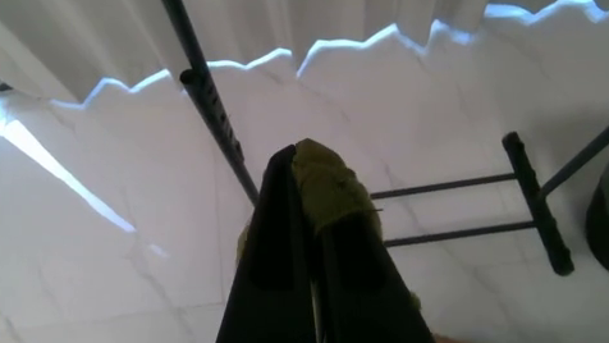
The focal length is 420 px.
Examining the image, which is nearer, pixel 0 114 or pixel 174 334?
pixel 174 334

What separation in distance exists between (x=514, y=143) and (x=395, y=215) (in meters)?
0.40

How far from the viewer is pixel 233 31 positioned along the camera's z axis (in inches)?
52.54

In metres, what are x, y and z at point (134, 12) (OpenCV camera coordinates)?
(-0.492, -0.463, 1.161)

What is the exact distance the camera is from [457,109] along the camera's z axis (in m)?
1.35

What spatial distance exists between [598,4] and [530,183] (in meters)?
0.71

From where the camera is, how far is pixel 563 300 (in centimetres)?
109.5

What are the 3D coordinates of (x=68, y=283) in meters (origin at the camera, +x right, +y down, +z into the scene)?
(-0.717, 0.342, 1.196)

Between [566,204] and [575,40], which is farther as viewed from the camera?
[575,40]

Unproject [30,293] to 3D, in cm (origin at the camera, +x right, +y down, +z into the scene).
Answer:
(-83.8, 37.5, 118.9)

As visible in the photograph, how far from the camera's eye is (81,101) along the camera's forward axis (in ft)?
4.77

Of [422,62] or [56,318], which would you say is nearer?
[56,318]

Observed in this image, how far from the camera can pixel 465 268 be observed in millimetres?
1146

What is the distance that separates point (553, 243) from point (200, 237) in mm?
958

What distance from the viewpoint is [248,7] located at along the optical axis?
1.27m

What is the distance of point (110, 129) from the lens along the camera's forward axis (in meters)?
1.41

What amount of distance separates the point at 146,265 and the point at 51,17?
80.4 centimetres

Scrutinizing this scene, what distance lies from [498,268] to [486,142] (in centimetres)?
37.7

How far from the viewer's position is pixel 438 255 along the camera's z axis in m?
1.16

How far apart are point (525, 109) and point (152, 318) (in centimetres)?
127.2

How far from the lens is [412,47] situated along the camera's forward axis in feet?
4.79
